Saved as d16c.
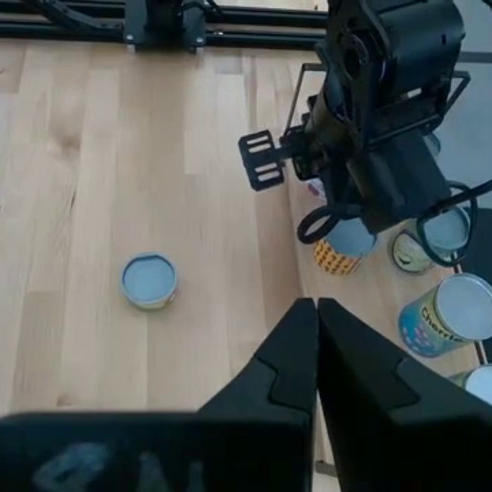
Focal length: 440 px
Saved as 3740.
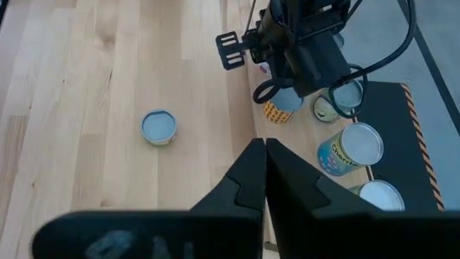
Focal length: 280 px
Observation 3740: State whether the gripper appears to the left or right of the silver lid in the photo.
Left.
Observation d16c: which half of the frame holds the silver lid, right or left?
Right.
